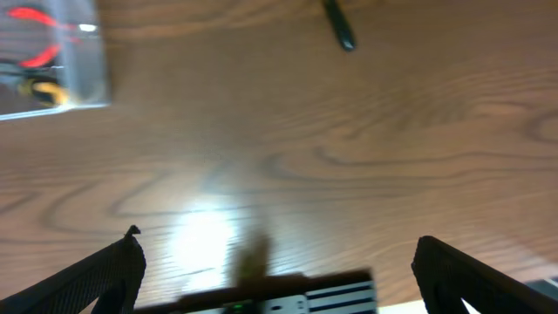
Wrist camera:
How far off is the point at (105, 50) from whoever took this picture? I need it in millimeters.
About 383 millimeters.
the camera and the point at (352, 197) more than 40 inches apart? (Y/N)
N
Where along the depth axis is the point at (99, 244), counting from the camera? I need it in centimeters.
It's roughly 41.3 centimeters from the lens.
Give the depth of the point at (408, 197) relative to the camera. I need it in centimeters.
The point at (408, 197) sits about 41.7 centimeters away.
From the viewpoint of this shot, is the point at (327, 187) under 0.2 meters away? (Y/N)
N
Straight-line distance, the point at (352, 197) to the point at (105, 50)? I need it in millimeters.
~402 millimeters
